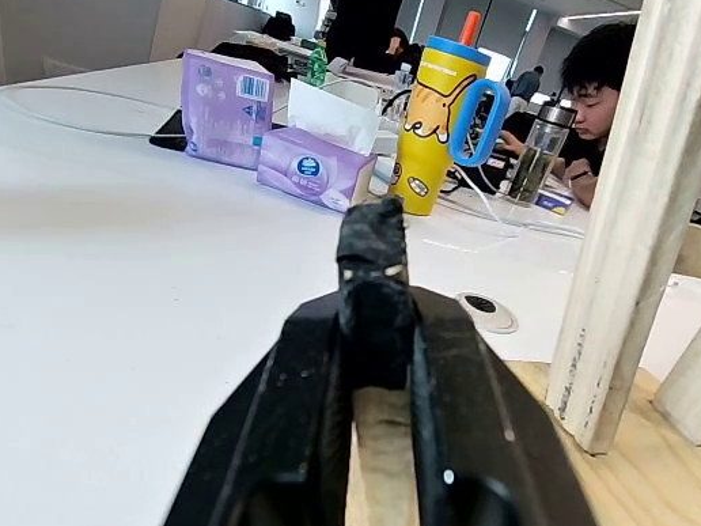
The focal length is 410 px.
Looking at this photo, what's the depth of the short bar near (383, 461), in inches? 3 in
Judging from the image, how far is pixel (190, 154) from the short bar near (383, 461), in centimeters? 45 cm
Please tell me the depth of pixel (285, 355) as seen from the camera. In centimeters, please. 7 cm
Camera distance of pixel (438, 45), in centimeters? 48 cm
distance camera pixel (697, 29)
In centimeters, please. 14 cm
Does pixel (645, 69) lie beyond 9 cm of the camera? yes
